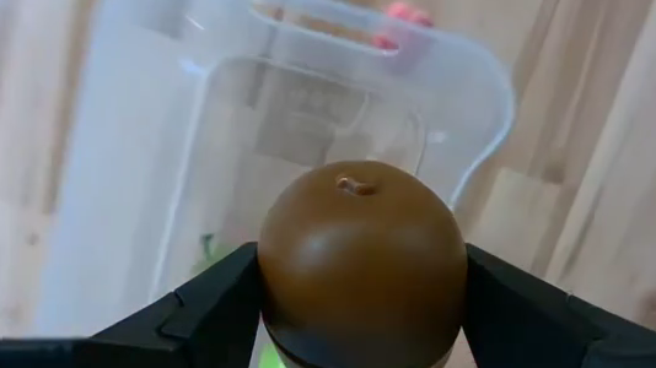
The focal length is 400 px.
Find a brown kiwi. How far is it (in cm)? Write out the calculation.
Location: (364, 248)
Opposite edges: (267, 292), (465, 274)
Size in the image = sqrt((465 - 267)**2 + (292 - 274)**2) = 199 px
Physical size ~ 4.5 cm
Distance = focal length * physical size / size in the image = 400 * 4.5 / 199 = 9.0 cm
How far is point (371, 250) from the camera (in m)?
0.082
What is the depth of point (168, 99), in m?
0.211
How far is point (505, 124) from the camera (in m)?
0.206
